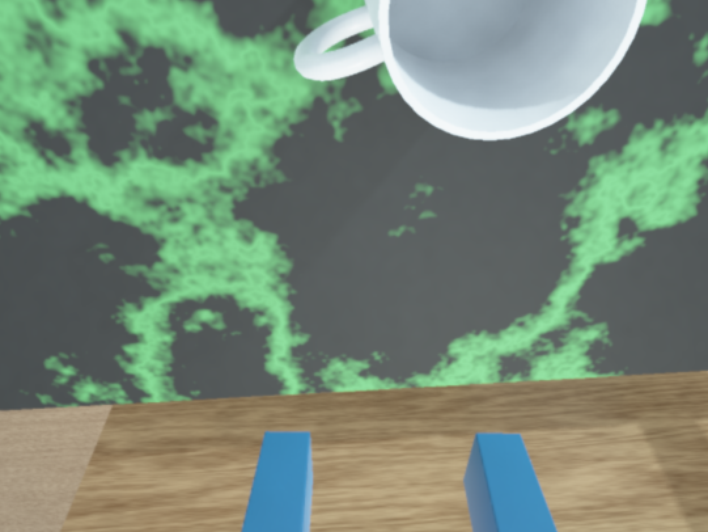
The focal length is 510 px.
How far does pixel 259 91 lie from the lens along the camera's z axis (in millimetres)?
281

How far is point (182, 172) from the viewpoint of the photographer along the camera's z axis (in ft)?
1.01

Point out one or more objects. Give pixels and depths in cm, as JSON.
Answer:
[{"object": "mug", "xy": [490, 29], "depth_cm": 26.4}]

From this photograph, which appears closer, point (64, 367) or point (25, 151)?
point (25, 151)

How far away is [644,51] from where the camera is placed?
27.8 centimetres

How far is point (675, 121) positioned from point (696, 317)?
0.594 ft

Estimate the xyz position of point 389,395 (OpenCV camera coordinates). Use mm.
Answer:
(47, 173, 684)

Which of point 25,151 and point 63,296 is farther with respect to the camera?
point 63,296

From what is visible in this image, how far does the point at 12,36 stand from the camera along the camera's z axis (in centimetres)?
25.9

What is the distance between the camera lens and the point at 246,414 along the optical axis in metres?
0.67

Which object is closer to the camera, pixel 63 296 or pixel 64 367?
pixel 63 296

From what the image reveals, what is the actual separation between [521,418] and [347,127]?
1.627 ft

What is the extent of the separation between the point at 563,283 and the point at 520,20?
195mm

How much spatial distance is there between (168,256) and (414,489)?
399 mm

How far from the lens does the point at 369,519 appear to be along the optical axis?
55.2cm

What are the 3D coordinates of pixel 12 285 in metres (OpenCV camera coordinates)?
(-0.239, 0.013, 0.354)

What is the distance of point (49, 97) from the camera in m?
0.28

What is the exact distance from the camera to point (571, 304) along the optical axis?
390mm
